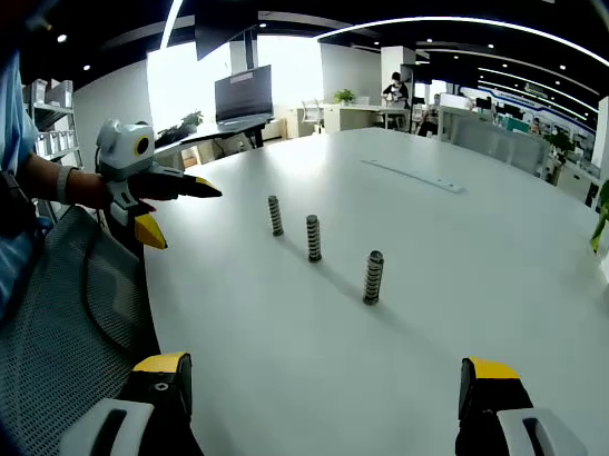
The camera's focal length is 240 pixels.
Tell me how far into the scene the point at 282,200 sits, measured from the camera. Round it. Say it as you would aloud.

forty-four centimetres

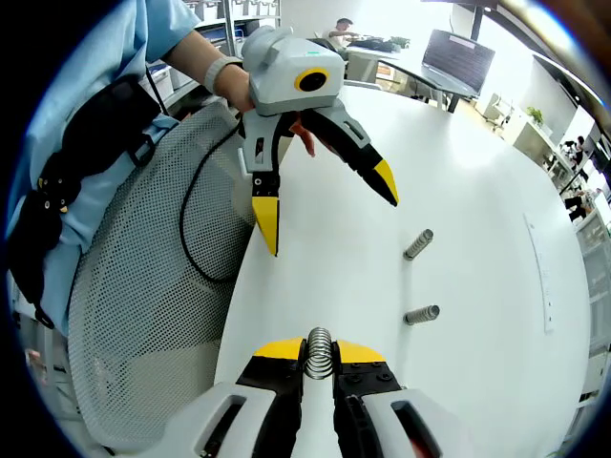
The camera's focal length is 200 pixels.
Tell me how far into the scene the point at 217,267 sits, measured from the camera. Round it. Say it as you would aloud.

twenty-four centimetres

